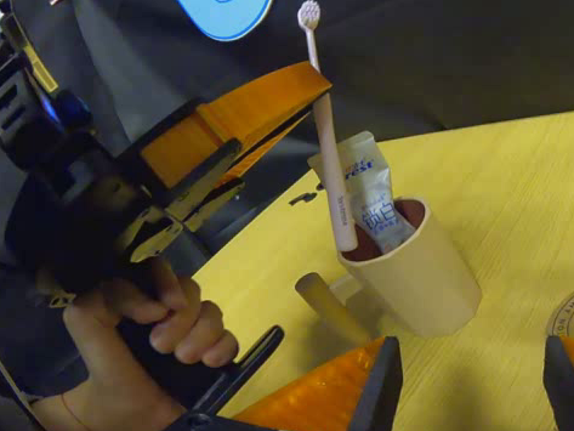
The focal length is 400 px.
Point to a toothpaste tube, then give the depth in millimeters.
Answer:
(368,193), 279 millimeters

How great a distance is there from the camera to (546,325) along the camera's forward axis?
20.7 centimetres

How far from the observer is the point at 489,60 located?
0.41m

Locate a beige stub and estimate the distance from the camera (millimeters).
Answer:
(329, 306), 291 millimeters

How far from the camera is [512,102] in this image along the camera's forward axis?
1.457ft

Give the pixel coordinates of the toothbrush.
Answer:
(324, 126)

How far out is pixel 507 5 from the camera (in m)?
0.32

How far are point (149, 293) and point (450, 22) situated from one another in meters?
0.45

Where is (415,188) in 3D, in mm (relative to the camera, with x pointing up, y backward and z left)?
(40, -494, -169)

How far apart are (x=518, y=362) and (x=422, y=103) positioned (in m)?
0.48

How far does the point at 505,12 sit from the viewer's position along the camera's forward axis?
333mm

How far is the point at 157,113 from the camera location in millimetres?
1095

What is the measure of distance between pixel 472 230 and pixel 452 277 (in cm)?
11.7

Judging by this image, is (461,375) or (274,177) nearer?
(461,375)

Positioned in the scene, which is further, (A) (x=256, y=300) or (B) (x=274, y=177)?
(B) (x=274, y=177)

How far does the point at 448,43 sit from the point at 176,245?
0.96 metres

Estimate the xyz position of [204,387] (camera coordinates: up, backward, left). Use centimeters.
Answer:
(-11.7, -22.0, 6.3)

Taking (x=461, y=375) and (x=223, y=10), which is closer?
(x=461, y=375)

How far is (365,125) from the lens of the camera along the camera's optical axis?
2.305 ft

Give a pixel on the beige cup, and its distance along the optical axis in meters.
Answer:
(426, 283), 0.252 meters

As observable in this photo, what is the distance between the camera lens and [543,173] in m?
0.34
